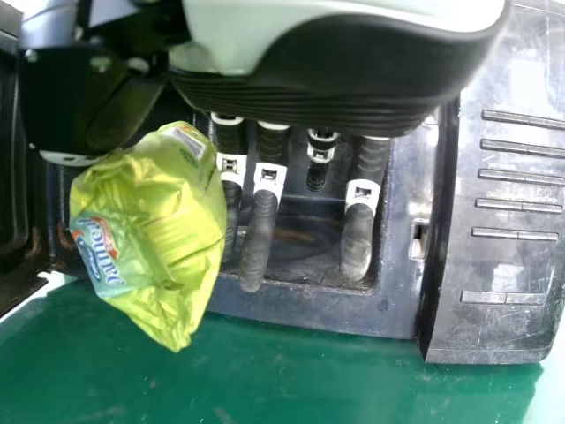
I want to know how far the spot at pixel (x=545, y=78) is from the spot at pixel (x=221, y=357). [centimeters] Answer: 29.2
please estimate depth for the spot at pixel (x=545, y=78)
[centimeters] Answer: 15.8
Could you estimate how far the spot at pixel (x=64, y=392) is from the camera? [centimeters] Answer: 14.5
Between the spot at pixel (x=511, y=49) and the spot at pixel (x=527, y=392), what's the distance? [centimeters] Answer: 22.7
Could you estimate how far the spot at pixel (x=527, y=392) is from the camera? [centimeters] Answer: 15.6
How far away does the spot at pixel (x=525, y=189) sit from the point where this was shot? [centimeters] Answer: 16.8
